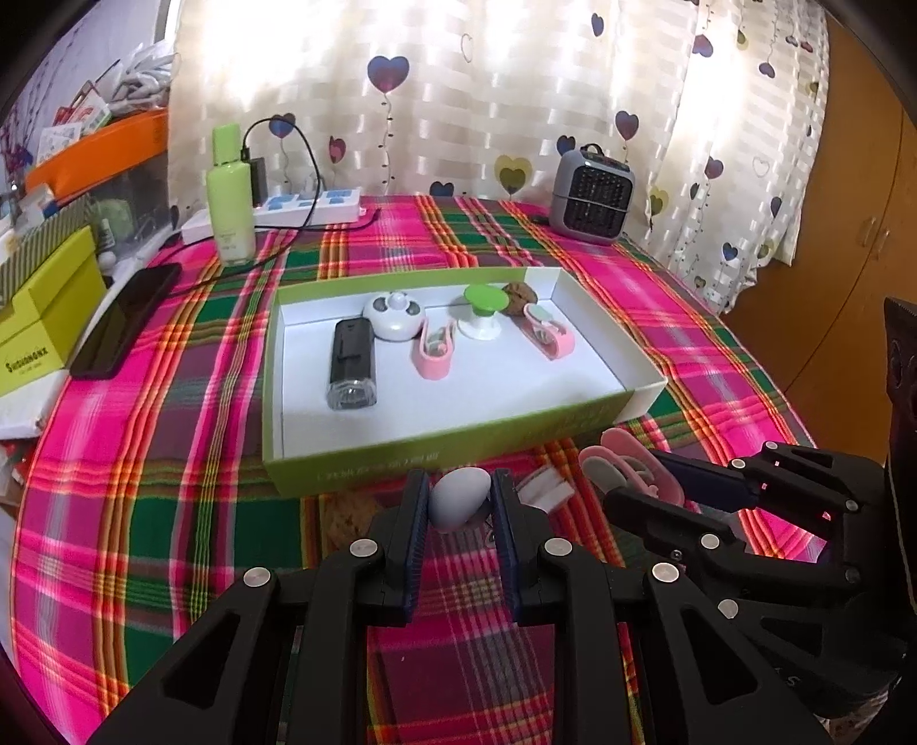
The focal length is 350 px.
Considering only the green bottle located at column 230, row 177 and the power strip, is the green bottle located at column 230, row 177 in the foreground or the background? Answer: the foreground
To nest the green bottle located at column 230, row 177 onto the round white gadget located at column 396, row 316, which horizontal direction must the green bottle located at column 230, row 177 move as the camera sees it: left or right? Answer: right
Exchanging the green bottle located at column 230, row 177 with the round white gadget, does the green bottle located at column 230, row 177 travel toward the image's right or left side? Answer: right
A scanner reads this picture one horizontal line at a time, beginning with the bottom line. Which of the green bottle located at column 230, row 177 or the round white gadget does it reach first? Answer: the round white gadget
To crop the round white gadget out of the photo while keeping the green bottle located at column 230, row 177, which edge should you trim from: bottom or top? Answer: bottom
